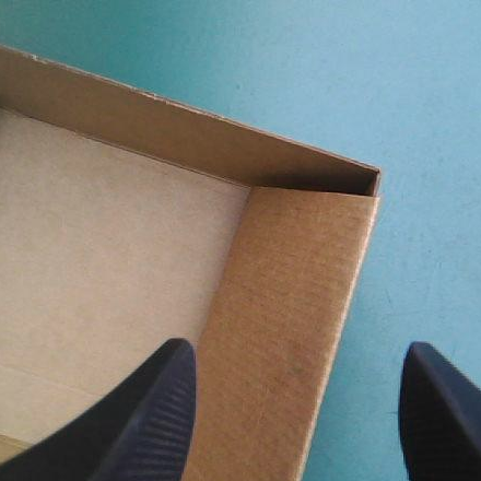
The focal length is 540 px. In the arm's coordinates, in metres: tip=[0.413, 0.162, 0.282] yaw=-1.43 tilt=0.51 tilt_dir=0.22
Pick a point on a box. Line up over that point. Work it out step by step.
Box: at (122, 219)
Going straight down, the gripper lands at: (306, 339)
Offset right in the picture ≈ -0.105 m
Offset up in the picture ≈ 0.065 m
Picture right, in the arm's axes = (cos(yaw), sin(yaw)) = (cos(-1.43), sin(-1.43)) = (0.140, -0.990)
Picture up, in the arm's axes = (-sin(yaw), cos(yaw)) = (0.990, 0.140)
Move = offset right × picture right + offset up × picture up = -0.105 × (0.140, -0.990) + 0.065 × (0.990, 0.140) = (0.050, 0.113) m
Goal = tip + move = (0.413, 0.162) + (0.050, 0.113) = (0.463, 0.275) m
Distance to move = √(0.050² + 0.113²) = 0.124 m
Lined up before the move (within 0.02 m)? 0.124 ≥ 0.02, so no
